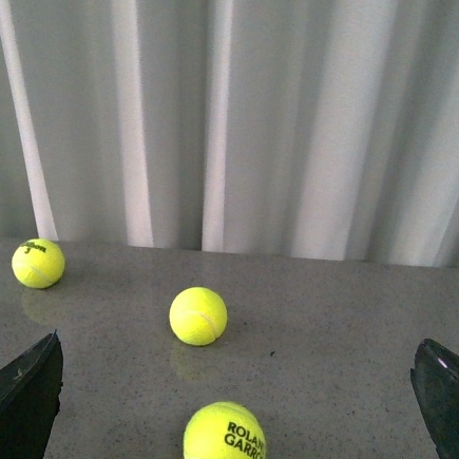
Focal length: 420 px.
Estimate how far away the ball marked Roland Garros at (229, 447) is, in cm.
32.9
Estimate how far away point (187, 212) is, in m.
0.70
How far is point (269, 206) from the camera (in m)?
0.68
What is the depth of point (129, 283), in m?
0.61
